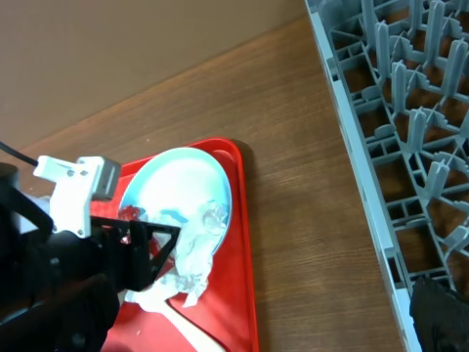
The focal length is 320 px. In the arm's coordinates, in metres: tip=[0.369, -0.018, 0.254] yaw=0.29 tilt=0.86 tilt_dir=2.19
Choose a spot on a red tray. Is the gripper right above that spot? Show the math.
Red tray: pixel (222, 314)
Going straight down, the gripper lands at: (353, 297)
Offset right in the image ≈ -0.152 m
Offset up in the image ≈ -0.018 m
Image right, in the arm's axes = (cos(yaw), sin(yaw)) = (cos(0.29), sin(0.29)) = (0.958, 0.286)
Image up, in the arm's axes = (-sin(yaw), cos(yaw)) = (-0.286, 0.958)
Move = offset right × image right + offset up × image up = -0.152 × (0.958, 0.286) + (-0.018) × (-0.286, 0.958) = (-0.140, -0.061) m
Goal = tip + move = (0.369, -0.018) + (-0.140, -0.061) = (0.229, -0.079) m
Length of the move = √((-0.140)² + (-0.061)²) = 0.153 m
Lined up (within 0.02 m)? 0.153 ≥ 0.02, so no
